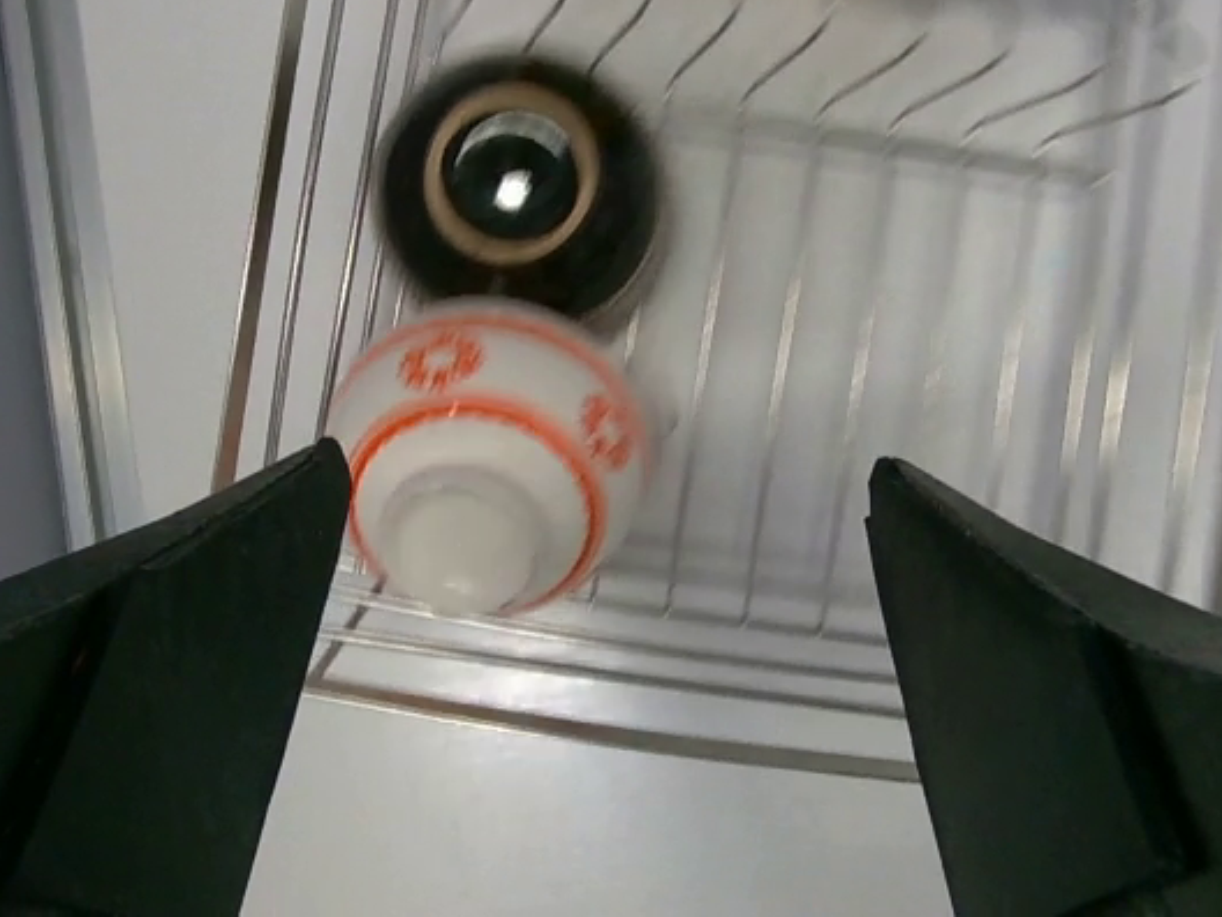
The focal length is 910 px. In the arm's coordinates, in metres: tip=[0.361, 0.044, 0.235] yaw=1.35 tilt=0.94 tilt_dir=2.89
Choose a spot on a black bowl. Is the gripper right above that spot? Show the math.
Black bowl: pixel (519, 174)
Spot straight below the gripper: (608, 448)
Offset right in the image: about -0.028 m
Offset up in the image: about 0.086 m
Image right, in the arm's axes = (cos(yaw), sin(yaw)) = (cos(1.35), sin(1.35)) = (0.219, 0.976)
Image up, in the arm's axes = (-sin(yaw), cos(yaw)) = (-0.976, 0.219)
Move = offset right * image right + offset up * image up = -0.028 * (0.219, 0.976) + 0.086 * (-0.976, 0.219) = (-0.090, -0.008) m
Target = tip + move = (0.361, 0.044) + (-0.090, -0.008) = (0.271, 0.036) m
Length of the move = sqrt((-0.090)^2 + (-0.008)^2) = 0.090 m
Lined up (within 0.02 m)? 0.090 >= 0.02, so no
